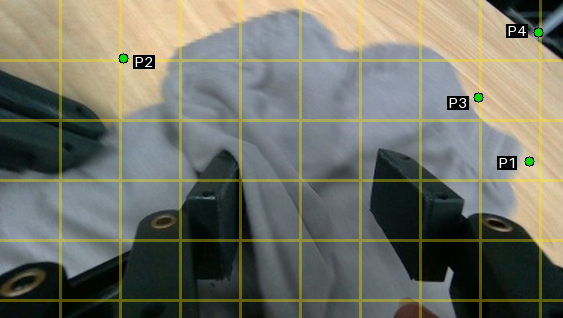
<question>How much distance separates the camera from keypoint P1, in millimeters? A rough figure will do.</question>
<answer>around 189 millimeters</answer>
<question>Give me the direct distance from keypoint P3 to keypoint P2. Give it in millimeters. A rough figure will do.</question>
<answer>around 235 millimeters</answer>
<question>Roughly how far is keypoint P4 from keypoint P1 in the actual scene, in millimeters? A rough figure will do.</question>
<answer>around 1607 millimeters</answer>
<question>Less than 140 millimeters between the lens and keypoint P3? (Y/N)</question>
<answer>N</answer>
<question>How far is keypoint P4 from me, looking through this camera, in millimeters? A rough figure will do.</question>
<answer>around 1304 millimeters</answer>
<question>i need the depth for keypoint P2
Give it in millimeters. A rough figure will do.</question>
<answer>around 153 millimeters</answer>
